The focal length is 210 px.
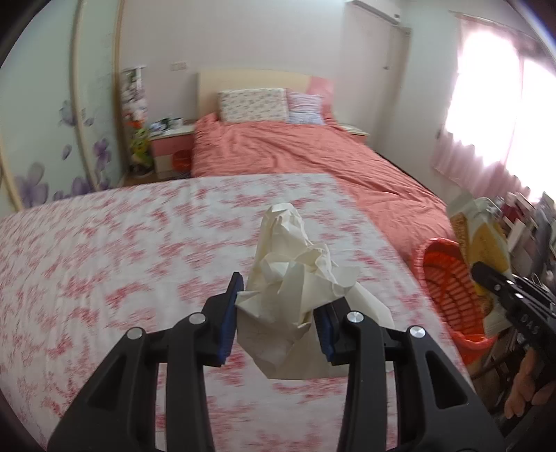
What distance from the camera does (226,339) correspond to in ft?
0.234

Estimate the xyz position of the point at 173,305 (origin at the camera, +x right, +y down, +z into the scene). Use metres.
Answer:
(-0.124, 0.094, 0.225)

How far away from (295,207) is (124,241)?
1.040ft

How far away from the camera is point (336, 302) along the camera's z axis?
0.088 m

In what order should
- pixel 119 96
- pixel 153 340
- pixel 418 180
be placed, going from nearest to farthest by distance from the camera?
1. pixel 153 340
2. pixel 119 96
3. pixel 418 180

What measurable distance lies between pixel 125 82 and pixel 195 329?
2293 mm

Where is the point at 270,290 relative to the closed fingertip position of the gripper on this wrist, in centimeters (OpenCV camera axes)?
(-0.3, -0.7, -3.9)

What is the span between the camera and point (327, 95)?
2089 mm

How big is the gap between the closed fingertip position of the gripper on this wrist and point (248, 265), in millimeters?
164

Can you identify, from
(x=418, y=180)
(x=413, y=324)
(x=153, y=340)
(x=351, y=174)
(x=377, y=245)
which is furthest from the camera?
(x=418, y=180)

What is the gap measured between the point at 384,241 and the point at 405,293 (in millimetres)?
115

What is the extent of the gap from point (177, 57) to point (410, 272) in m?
2.377

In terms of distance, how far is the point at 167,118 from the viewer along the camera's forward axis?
171.3 cm

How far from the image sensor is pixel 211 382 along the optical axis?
16.5 centimetres

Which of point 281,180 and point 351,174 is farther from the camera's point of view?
point 351,174

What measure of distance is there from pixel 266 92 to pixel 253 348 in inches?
86.40

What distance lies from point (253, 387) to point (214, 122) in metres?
1.904

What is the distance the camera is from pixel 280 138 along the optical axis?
1553 mm

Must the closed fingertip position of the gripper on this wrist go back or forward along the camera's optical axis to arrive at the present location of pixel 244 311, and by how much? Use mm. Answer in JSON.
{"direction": "back", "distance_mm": 40}

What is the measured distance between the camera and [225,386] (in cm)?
16.5

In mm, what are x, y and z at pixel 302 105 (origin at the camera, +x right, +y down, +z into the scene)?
(270, -1282, 1973)

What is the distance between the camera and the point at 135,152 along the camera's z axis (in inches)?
67.45

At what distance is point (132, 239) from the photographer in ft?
0.974

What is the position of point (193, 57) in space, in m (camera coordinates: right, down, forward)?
(-0.815, -1.660, 1.477)

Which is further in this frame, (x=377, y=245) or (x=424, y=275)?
(x=424, y=275)

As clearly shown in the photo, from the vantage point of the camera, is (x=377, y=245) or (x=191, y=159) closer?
(x=377, y=245)

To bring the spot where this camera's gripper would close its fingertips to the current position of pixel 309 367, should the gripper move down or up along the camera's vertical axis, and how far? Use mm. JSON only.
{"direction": "down", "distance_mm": 39}
